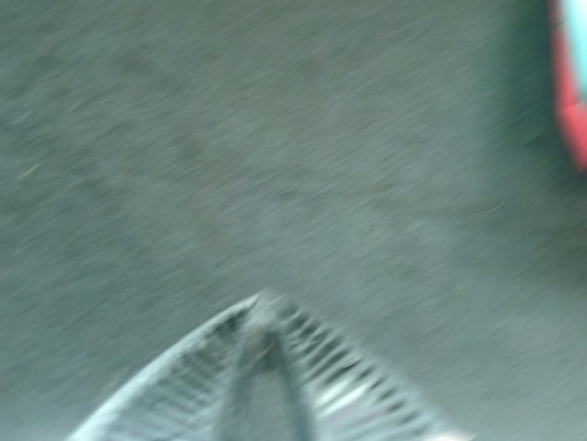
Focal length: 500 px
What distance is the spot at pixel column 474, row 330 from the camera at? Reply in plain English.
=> Roughly 16.7 centimeters.
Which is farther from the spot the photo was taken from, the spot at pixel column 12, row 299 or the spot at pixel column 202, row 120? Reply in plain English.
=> The spot at pixel column 202, row 120, it's more distant.
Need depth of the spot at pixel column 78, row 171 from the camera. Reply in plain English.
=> 18.8 centimeters, roughly.
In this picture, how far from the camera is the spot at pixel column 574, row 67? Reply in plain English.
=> Somewhere near 18.8 centimeters.
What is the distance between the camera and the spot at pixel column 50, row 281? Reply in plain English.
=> Approximately 17.2 centimeters.
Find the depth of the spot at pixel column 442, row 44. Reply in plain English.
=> That's 21.2 centimeters.
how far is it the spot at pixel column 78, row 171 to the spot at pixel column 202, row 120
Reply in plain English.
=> approx 5.0 centimeters
